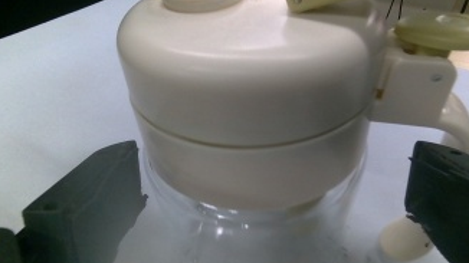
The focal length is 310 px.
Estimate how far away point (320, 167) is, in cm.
8.3
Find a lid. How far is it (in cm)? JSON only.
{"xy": [251, 74], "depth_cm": 6.4}
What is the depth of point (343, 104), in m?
0.074
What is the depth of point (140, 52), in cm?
7.3
